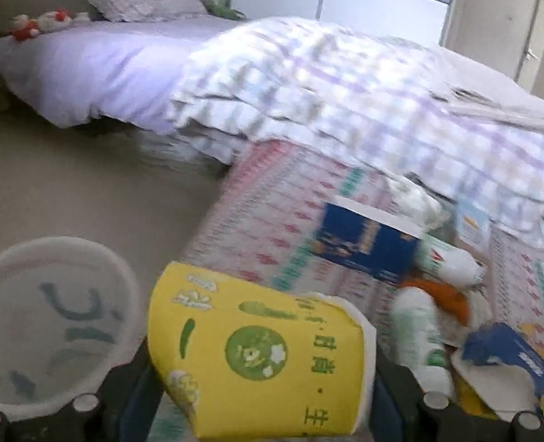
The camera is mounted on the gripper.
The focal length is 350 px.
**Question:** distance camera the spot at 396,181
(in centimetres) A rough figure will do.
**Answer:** 36

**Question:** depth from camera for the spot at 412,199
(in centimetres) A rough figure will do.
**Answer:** 34

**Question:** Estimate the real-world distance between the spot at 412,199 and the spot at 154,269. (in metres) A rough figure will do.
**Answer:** 0.54

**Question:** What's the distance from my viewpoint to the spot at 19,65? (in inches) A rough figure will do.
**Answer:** 35

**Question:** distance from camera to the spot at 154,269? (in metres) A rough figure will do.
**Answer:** 0.69

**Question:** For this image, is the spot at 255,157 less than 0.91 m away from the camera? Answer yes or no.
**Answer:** Yes.

